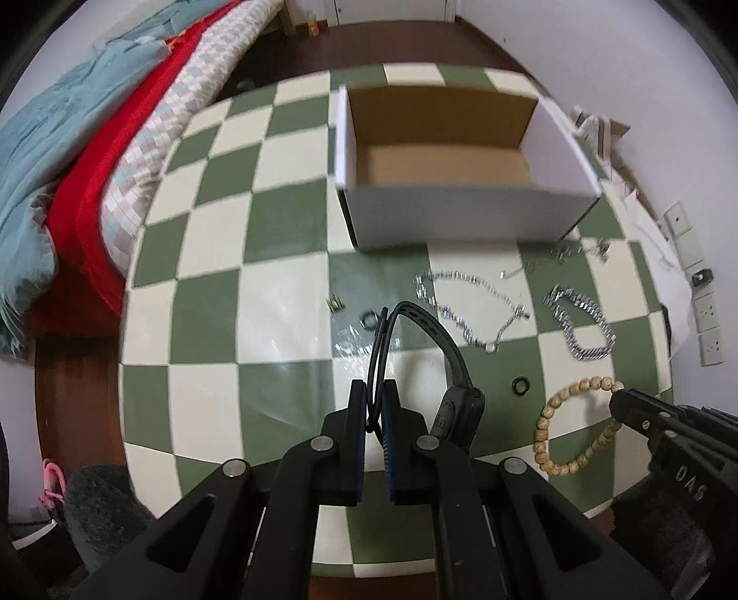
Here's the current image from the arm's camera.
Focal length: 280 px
how far past the black wristband located at (454, 393) is the checkered counter located at (221, 286), depth-wise
1: 9.4 cm
2: 5.6 cm
1

Which one is closer to the lens, the surface at (470, 329) or the surface at (423, 152), in this image?
1: the surface at (423, 152)
2: the surface at (470, 329)
2

which is deeper the surface at (241, 100) or the surface at (544, 285)
1: the surface at (241, 100)
2: the surface at (544, 285)
1

